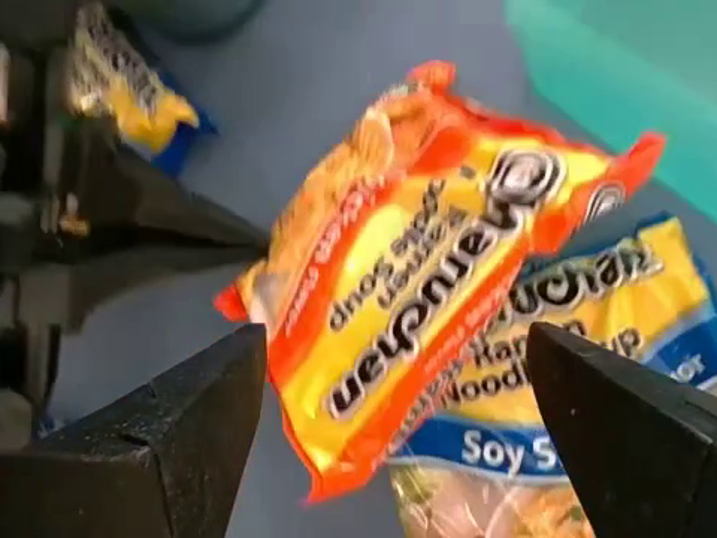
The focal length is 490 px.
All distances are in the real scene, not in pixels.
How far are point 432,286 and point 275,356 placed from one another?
0.057 metres

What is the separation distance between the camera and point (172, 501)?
0.063m

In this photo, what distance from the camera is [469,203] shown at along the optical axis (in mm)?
141

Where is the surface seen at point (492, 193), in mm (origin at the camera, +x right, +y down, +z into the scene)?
(38, -22, 139)

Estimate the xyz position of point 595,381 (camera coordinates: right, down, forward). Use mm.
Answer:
(41, 19, 82)

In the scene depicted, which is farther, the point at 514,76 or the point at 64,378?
the point at 64,378

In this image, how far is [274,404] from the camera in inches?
8.34

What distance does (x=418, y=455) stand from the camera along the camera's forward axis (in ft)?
0.543

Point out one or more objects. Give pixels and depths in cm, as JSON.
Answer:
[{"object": "yellow-and-blue packet", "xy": [498, 392], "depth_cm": 15.9}]

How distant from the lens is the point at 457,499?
6.23 inches

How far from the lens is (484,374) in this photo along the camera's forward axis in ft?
0.531

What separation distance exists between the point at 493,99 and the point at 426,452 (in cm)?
14.2

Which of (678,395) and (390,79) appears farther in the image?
(390,79)

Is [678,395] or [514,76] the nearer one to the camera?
[678,395]

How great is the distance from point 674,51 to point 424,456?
0.177m

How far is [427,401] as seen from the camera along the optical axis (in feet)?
0.472

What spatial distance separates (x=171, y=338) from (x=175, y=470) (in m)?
0.183

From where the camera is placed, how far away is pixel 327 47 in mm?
232
